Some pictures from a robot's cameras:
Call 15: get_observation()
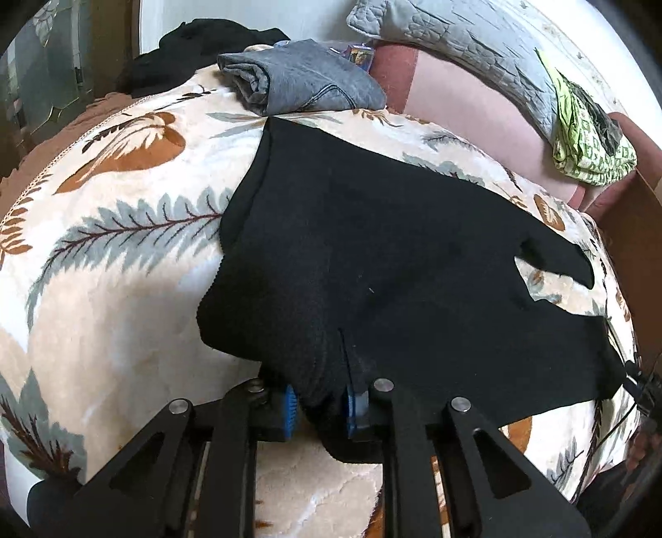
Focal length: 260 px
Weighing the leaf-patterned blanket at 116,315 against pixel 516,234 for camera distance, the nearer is the leaf-patterned blanket at 116,315.
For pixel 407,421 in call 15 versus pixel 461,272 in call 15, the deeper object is pixel 461,272 in call 15.
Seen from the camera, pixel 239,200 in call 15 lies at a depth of seventeen centimetres.
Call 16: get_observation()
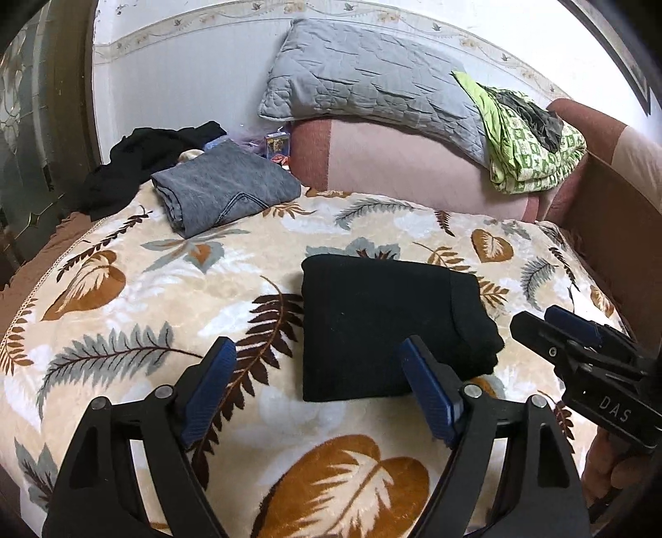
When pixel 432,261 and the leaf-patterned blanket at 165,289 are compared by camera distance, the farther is pixel 432,261.
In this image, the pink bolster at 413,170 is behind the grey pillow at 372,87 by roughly ten centimetres.
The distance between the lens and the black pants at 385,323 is twenty-three centimetres.
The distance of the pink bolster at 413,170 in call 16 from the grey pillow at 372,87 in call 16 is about twenty-three centimetres.
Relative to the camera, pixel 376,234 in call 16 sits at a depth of forty-three centimetres.
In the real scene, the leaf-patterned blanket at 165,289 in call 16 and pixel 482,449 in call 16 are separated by thirty-one centimetres, point to point.
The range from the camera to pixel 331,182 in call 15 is twenty centimetres.
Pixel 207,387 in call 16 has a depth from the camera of eight centimetres.
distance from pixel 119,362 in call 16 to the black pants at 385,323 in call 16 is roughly twenty-seven centimetres
